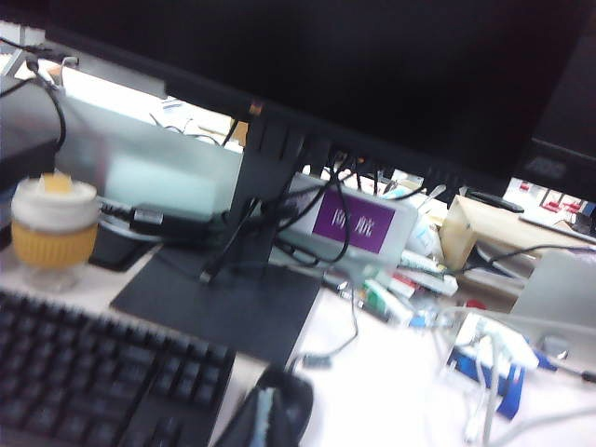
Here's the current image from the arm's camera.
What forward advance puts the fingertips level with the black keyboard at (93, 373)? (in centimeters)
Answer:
~20.1 cm
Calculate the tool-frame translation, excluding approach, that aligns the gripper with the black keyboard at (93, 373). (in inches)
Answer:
7.2 in left, then 8.7 in down
